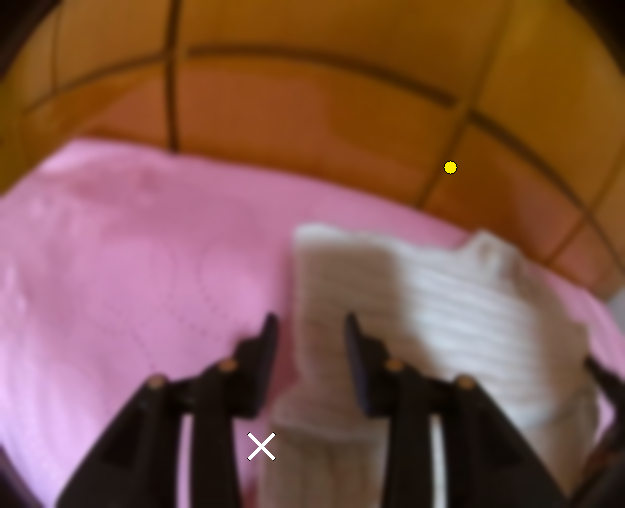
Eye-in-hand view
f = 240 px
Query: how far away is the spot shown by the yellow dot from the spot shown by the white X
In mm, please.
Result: 379
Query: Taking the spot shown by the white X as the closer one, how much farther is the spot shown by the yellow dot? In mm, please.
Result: 182
